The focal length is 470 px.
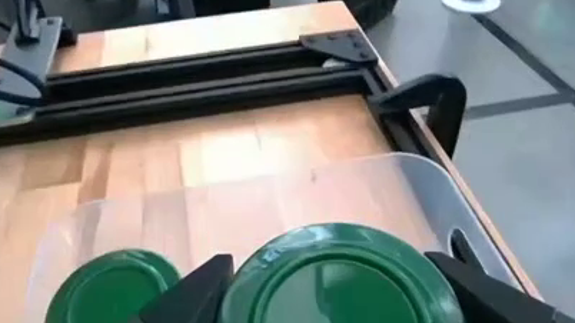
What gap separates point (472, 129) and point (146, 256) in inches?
67.39

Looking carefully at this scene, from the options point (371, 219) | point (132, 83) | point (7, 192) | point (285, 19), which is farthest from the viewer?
point (285, 19)

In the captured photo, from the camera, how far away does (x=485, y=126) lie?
1716 millimetres

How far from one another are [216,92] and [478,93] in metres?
1.697

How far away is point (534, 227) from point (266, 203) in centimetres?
125.0

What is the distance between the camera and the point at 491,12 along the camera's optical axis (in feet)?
8.039

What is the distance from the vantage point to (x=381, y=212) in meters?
0.315

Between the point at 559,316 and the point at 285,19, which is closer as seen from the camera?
the point at 559,316

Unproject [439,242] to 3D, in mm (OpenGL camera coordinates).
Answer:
(96, -51, -289)

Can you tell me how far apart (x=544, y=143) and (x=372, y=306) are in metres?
1.776

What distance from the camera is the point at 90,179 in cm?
36.9

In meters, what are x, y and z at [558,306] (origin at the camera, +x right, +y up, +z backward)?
(0.680, -0.364, -1.131)

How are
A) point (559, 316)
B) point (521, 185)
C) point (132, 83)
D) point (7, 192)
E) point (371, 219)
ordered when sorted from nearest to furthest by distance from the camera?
point (559, 316), point (371, 219), point (7, 192), point (132, 83), point (521, 185)

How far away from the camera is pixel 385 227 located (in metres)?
0.304

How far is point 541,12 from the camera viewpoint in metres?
2.438

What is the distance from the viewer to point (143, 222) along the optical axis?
1.079 ft

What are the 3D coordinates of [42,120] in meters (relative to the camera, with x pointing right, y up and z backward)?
(-0.211, 0.035, -0.402)

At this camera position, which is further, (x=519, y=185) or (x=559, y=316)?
(x=519, y=185)

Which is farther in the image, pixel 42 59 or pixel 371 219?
pixel 42 59

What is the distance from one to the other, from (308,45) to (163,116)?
155 mm

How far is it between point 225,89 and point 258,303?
359 mm

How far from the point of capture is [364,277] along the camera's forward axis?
0.083 m

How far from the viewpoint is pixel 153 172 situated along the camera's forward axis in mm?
371
